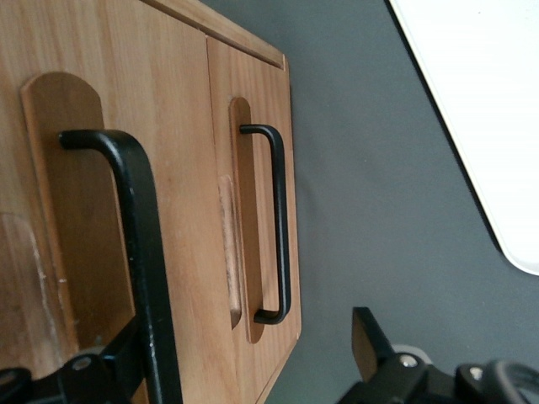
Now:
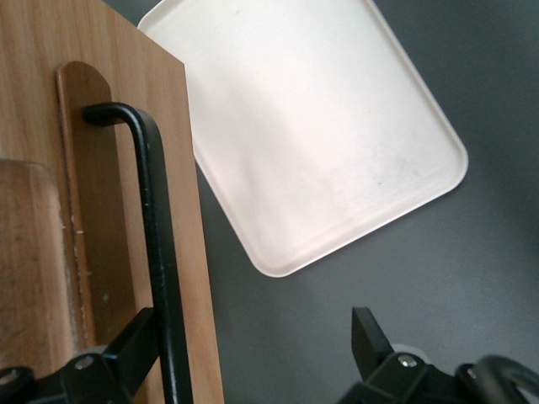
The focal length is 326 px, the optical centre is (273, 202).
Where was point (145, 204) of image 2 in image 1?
moved
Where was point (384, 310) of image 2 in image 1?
out of view
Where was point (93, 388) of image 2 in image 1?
on the gripper
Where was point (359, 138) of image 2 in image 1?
out of view
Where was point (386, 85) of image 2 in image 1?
out of view
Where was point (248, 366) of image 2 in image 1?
hidden
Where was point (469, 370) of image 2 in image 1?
on the gripper
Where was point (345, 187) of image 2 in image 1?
out of view
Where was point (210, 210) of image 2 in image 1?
[445, 176]
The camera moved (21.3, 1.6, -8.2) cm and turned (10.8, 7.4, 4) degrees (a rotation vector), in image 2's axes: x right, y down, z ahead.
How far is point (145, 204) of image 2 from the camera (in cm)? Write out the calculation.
Same point in image 1: it moved, so can't triangulate
Estimated depth ≈ 13.6 cm
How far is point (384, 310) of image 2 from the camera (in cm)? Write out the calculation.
Same point in image 1: out of view, so can't triangulate
Estimated depth ≈ 37.4 cm
